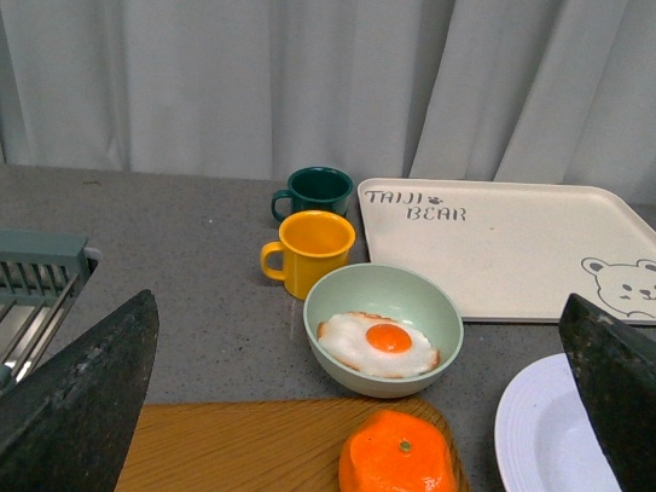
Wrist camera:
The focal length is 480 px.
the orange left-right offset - Right by 0.042 meters.
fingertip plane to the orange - 0.101 meters.
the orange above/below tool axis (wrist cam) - Down by 0.203 meters.
